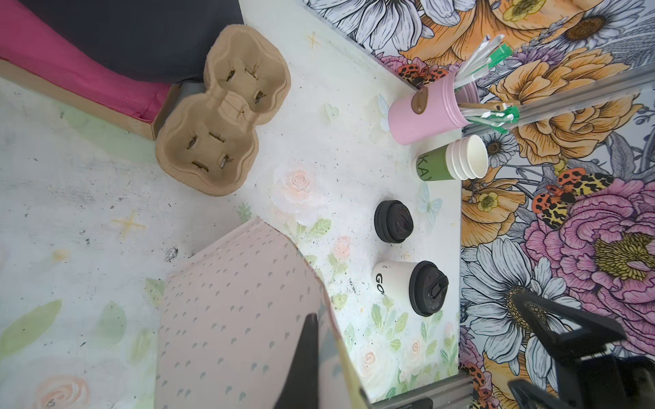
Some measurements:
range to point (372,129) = 530 mm
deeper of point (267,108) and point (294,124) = point (294,124)
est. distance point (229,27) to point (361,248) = 411 mm
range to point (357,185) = 490 mm
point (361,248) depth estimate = 482 mm
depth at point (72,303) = 251 mm
